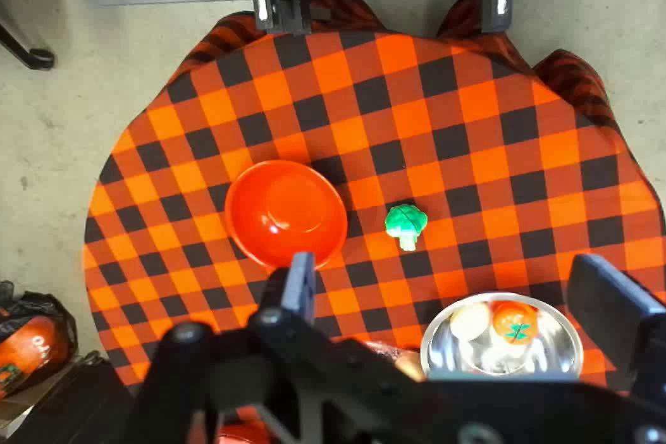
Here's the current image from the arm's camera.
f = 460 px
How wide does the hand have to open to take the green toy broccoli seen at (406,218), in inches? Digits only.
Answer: 1.9
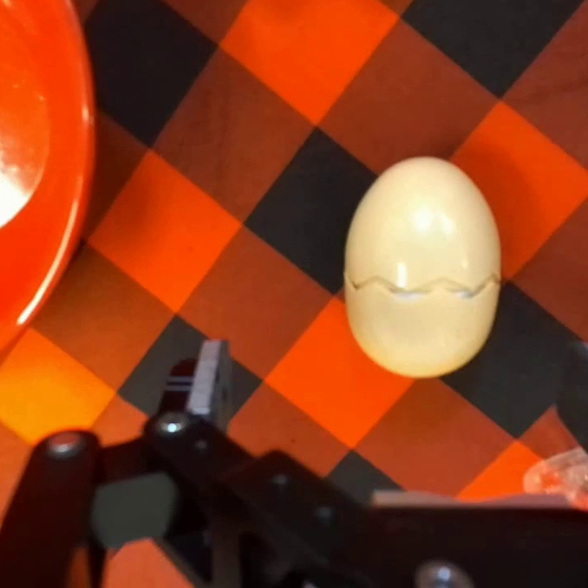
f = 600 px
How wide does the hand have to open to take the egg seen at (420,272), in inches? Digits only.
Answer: 1.7
